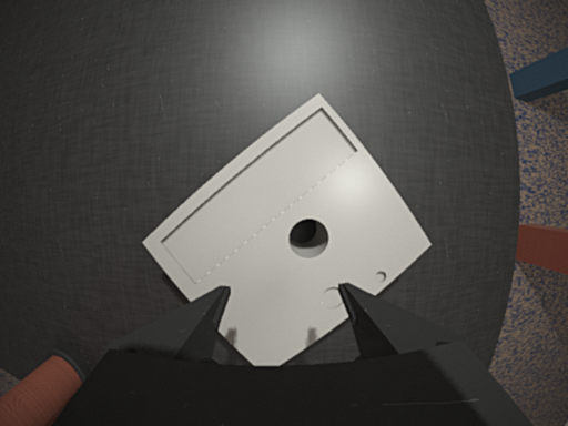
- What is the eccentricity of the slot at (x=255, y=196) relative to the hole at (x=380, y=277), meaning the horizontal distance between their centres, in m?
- approx. 0.116 metres
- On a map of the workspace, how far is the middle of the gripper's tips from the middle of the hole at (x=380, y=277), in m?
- approx. 0.080 metres
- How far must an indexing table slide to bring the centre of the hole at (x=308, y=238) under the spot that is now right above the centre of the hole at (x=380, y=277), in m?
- approx. 0.067 metres
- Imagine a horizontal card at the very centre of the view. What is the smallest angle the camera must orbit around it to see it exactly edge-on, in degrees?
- approx. 86 degrees
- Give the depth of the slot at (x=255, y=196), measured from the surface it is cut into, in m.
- approx. 0.004 metres
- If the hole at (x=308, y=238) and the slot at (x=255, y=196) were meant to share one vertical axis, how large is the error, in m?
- approx. 0.050 metres
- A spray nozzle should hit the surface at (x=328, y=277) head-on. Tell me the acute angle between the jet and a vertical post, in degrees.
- approx. 0 degrees
